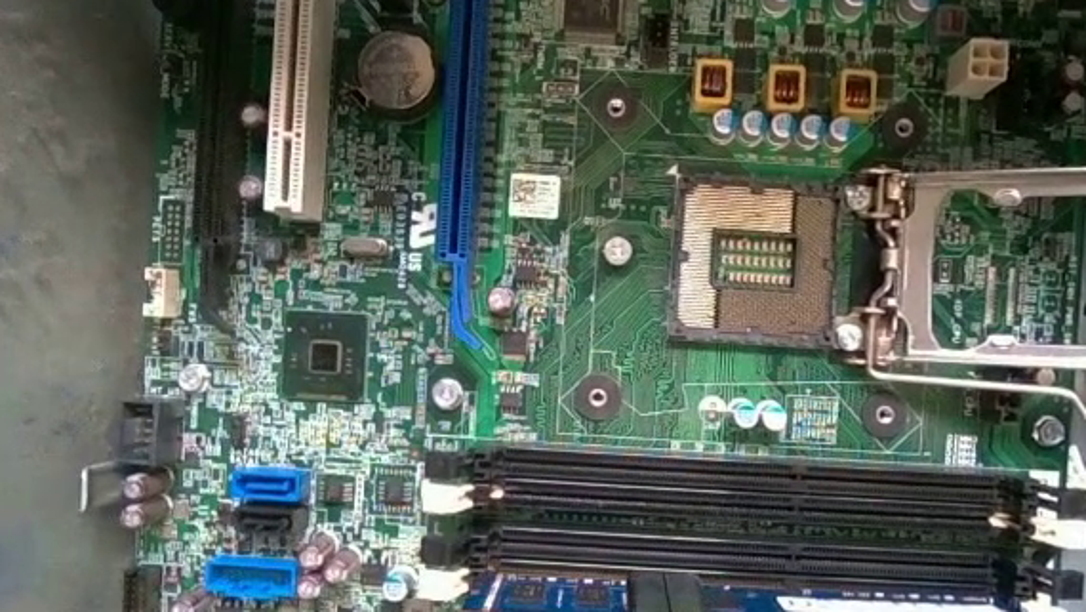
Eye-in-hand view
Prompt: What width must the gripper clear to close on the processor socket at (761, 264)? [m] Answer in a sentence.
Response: From the image, the width of the processor socket at (761, 264) is estimated at 0.041 meters.

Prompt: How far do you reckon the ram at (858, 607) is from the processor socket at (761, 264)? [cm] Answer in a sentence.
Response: From the ram at (858, 607) to the processor socket at (761, 264) it is 8.8 centimeters.

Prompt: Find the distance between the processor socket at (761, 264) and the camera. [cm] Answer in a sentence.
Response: In this image, the depth of the processor socket at (761, 264) is roughly 19.5 centimeters.

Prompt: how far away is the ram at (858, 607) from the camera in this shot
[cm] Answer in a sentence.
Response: From where the picture was taken, the ram at (858, 607) is about 17.8 centimeters away.

